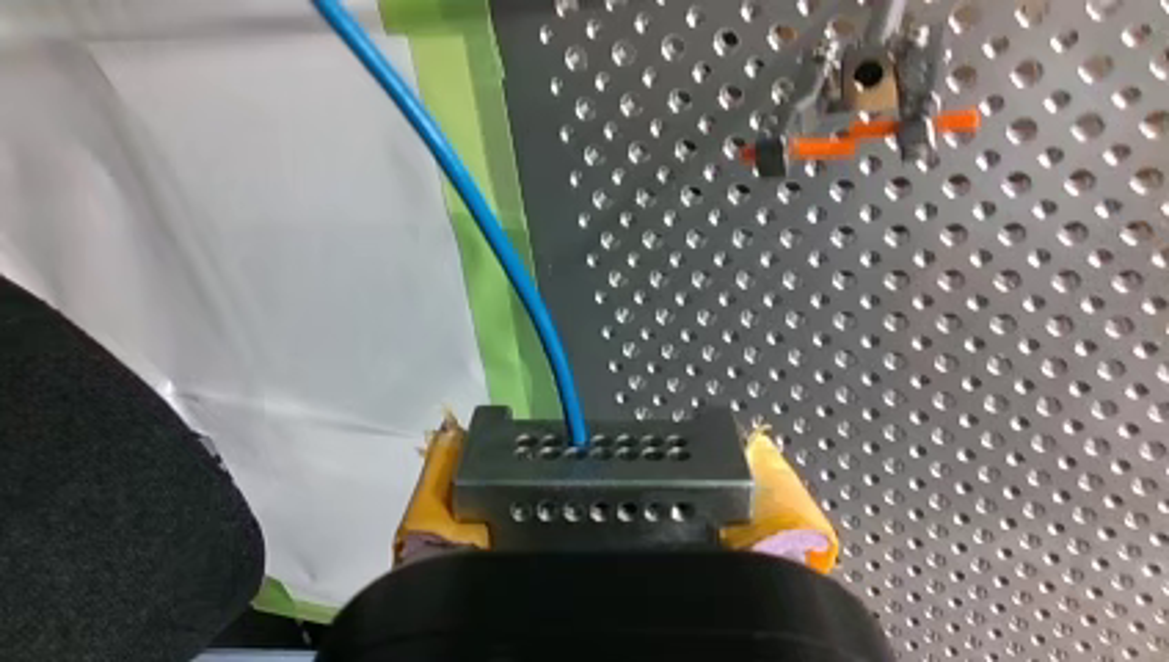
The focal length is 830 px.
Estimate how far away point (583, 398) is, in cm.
43.6
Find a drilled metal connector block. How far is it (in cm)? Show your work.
Pixel: (643, 489)
Edge pixels: (456, 478), (751, 478)
Apparent span = 751 - 456 = 295 px
True span ≈ 4.0 cm
Distance = focal length × true span / apparent span = 830 × 4.0 / 295 = 11.3 cm
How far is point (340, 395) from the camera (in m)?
0.520
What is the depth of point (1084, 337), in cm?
32.5
